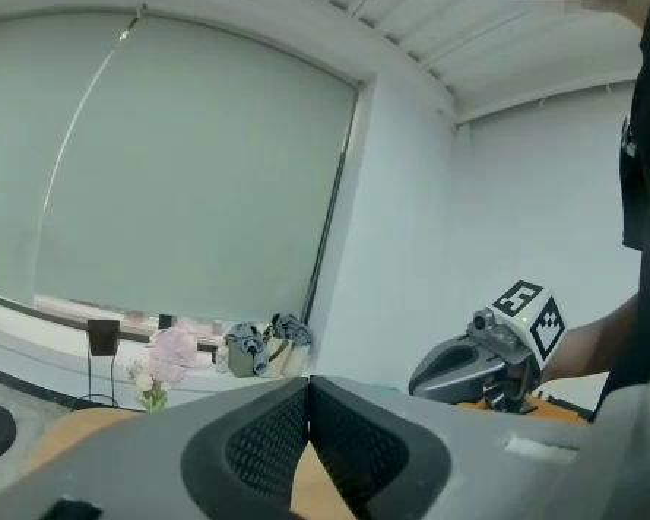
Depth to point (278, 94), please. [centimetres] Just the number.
131.1
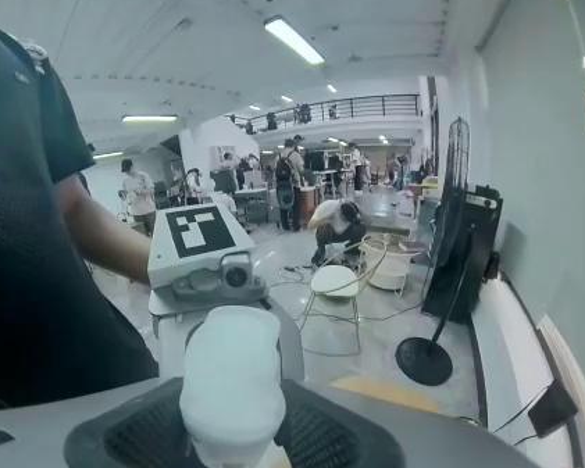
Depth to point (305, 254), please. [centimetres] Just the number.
314.7
